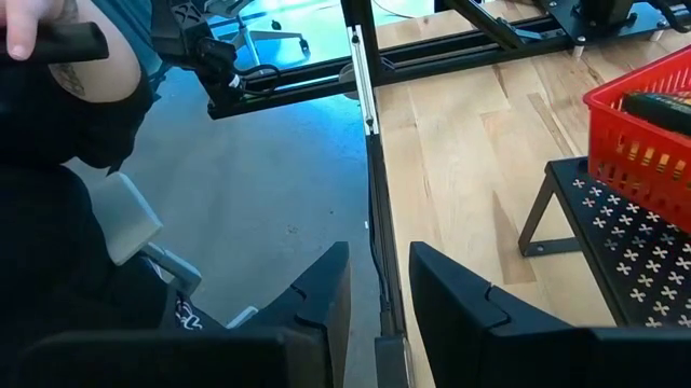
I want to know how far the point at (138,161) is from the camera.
The camera is 76.6 inches from the point at (138,161).
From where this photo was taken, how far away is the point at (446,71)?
21.5 inches.
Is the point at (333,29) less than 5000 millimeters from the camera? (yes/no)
yes
